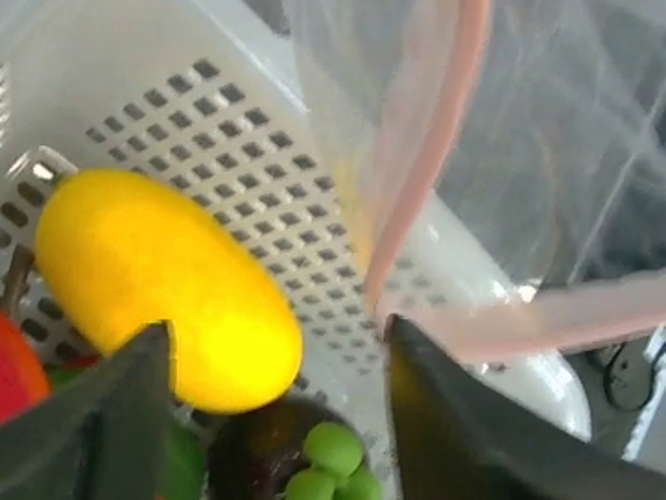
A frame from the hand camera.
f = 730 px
What forward advance puts the fingertips level with the white basket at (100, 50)? Answer in cm. A rough figure will do. Answer in JSON.

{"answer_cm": 9}

How far to the left or right of where the gripper is pointing is the white basket? Answer in cm. A rough figure will do. Answer in JSON. Use signs: + is right.

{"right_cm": -5}

What is the separation between the fingertips and the food at (133, 255)? Answer in cm. A rough figure will do. Answer in JSON.

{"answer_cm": 8}

